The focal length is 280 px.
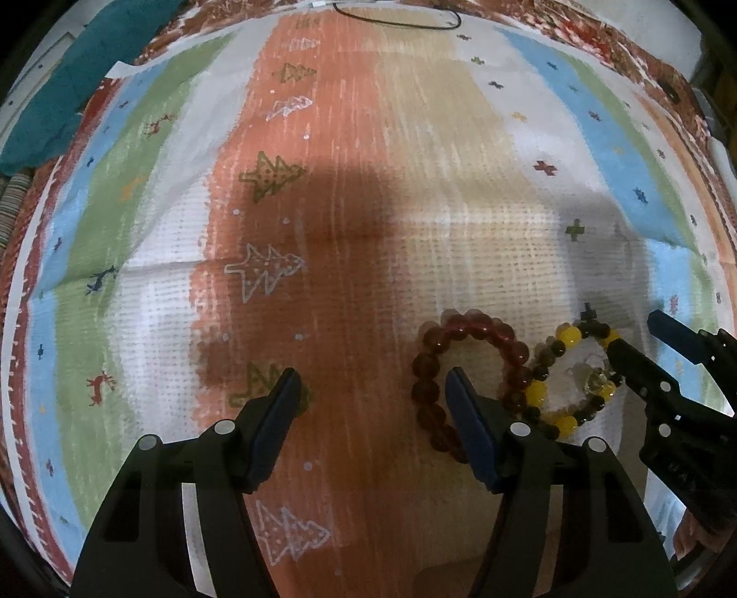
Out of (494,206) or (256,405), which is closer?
(256,405)

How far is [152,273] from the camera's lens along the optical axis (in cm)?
13.2

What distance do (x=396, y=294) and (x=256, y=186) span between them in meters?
0.105

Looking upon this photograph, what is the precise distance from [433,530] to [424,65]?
0.347 m

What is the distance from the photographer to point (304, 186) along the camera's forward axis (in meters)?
0.150

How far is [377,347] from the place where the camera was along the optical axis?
0.131 meters

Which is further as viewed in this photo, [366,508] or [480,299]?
[480,299]

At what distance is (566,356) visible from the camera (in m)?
0.133

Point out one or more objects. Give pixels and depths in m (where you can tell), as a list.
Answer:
- striped cloth [349, 193]: 0.150 m
- yellow-and-dark bead bracelet [561, 382]
- red bead bracelet [465, 349]

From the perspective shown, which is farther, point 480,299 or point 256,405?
point 480,299

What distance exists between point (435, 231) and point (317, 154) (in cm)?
8.8

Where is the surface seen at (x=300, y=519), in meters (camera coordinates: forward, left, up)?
(0.102, 0.034, -0.102)

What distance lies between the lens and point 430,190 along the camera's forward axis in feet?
0.497

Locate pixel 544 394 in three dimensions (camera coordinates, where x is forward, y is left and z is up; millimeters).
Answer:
(127, -92, -49)

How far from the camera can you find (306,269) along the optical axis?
0.454 ft

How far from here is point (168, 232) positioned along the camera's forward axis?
139mm

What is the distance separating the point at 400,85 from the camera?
0.179 meters

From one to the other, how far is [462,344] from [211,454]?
117 millimetres
